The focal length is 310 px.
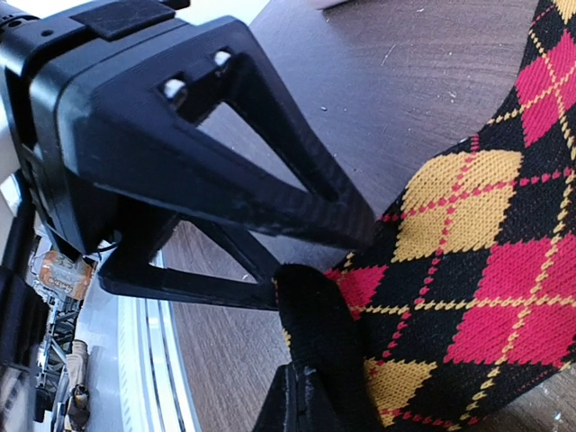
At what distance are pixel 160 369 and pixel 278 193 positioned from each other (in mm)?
212

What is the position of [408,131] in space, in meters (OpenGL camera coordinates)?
(0.052, 0.037, -0.128)

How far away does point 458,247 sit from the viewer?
0.271 ft

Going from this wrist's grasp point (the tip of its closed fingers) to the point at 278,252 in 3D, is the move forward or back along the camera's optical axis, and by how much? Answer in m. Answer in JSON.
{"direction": "forward", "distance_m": 0.068}

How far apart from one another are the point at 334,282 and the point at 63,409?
0.652 metres

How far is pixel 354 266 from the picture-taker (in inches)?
4.38

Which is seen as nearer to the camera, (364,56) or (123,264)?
(123,264)

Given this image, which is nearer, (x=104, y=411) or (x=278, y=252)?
(x=278, y=252)

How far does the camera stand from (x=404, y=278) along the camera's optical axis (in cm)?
9.5

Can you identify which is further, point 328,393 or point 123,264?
point 123,264

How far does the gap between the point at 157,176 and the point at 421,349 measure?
85 millimetres

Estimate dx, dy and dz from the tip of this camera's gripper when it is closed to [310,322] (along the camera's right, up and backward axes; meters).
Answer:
(0.004, 0.019, -0.002)

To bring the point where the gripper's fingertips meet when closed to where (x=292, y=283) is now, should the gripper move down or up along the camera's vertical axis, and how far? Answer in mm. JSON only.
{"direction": "up", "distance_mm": 30}

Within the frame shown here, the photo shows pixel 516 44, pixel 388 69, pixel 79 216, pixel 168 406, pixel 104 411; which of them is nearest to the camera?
pixel 79 216

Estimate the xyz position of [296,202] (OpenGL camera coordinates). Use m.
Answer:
(0.001, 0.003, -0.070)

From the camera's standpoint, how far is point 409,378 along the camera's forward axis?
79mm

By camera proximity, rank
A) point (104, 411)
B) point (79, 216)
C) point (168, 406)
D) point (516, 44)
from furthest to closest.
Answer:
point (104, 411), point (168, 406), point (516, 44), point (79, 216)

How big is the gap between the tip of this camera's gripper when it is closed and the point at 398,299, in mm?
42

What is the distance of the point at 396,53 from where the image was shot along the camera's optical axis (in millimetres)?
155

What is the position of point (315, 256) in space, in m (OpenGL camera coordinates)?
(0.011, -0.019, -0.139)

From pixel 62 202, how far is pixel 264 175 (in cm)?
5.6

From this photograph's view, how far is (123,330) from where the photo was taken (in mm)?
297

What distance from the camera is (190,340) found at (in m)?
0.189

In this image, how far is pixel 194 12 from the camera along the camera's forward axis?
0.530 meters

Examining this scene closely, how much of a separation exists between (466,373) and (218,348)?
5.40 inches

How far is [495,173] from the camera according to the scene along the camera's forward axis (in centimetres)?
7.6
